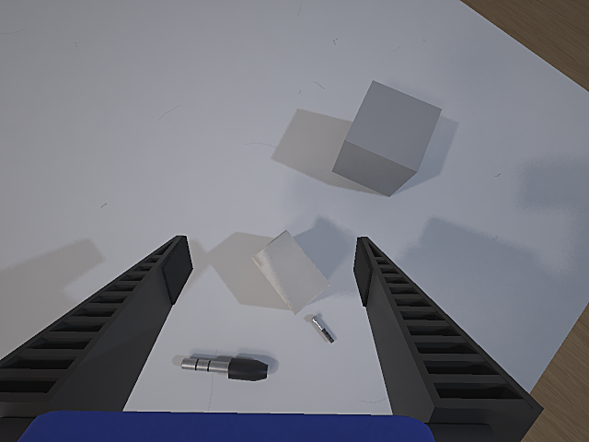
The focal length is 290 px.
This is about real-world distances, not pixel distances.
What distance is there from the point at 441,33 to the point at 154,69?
0.817 feet

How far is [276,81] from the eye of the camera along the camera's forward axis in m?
0.23

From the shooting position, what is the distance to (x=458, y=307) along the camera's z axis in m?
0.20

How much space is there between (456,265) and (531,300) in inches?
2.21

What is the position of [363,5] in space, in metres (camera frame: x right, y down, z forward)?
(0.062, -0.193, 0.257)

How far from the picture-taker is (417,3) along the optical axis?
0.853ft

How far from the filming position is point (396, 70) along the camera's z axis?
0.24 m

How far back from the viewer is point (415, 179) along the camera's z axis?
0.22 meters

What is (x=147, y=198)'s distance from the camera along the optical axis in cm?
20.8

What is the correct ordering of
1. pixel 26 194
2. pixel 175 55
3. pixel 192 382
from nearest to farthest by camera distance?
pixel 192 382 → pixel 26 194 → pixel 175 55

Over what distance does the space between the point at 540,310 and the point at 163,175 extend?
286 millimetres

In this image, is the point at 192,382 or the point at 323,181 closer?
the point at 192,382

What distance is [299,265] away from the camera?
16.4 cm

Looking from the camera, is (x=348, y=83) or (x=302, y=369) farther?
(x=348, y=83)

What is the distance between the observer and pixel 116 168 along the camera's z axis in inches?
8.36

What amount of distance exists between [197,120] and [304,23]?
129 millimetres

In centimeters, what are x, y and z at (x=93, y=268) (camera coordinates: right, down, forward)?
(-13.7, 3.2, 19.5)
